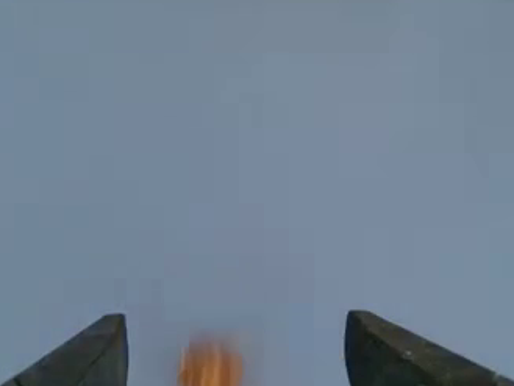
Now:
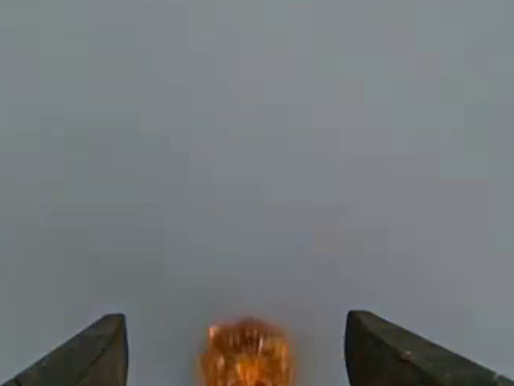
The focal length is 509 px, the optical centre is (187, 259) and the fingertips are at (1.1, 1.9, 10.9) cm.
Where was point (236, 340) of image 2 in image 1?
[203, 357]
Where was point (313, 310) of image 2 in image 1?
[269, 328]
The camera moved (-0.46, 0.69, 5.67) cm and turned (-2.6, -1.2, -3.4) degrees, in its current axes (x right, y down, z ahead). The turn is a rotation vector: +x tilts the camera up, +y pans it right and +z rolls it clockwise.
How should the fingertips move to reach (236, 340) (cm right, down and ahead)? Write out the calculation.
Match in image 1: (203, 357)
Lens distortion: small
Without the rotation = (203, 357) rotated by (2.6, 1.2, 3.4) degrees = (208, 334)
Parallax in x = 208 − 236 = -28 px
Pixels from centre = 208 − 187 = 21 px
Depth = (focal length × move right − pixels from centre × move ahead) ÷ parallax = (509 × (-0.46) − 21 × 5.67) ÷ (-28) = (-234.14 − 119.07) ÷ (-28) = -353.21 ÷ (-28) = 12.6 cm
Right of the camera = (x − centre x) × depth ÷ focal length = (236 − 187) × 12.6 ÷ 509 = 1.2 cm
Down from the camera = (y − centre y) × depth ÷ focal length = (340 − 259) × 12.6 ÷ 509 = 2.0 cm
From the fingertips = (right, down, depth) − fingertips = (1.2, 2.0, 12.6) − (1.1, 1.9, 10.9) = (0.1, 0.1, 1.7) cm
Is that point where the fingertips would close? no
